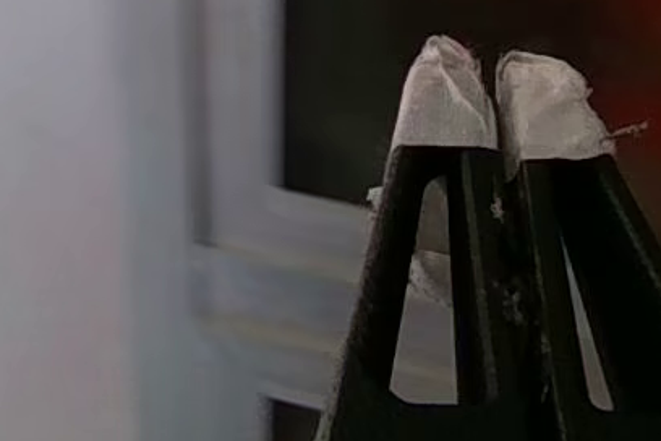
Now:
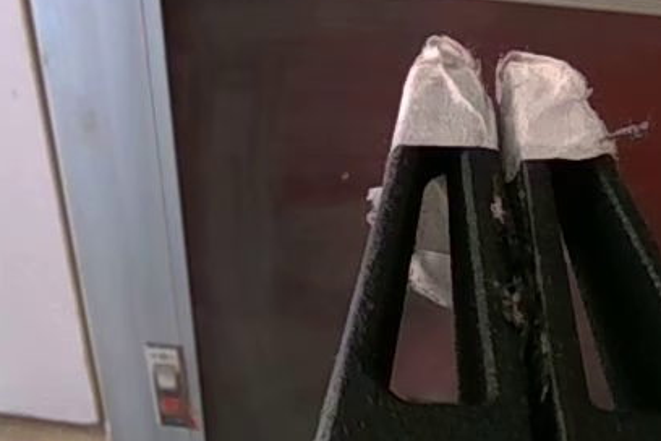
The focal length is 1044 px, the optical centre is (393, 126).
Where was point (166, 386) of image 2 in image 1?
out of view
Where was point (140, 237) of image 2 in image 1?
out of view
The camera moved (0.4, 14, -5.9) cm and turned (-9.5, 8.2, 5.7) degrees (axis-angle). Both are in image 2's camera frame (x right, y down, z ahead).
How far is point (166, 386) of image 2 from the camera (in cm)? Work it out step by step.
In image 1: out of view, so can't triangulate
Depth by eye ≈ 75.2 cm
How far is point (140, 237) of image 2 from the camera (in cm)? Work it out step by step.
In image 1: out of view, so can't triangulate
Depth by eye ≈ 66.9 cm
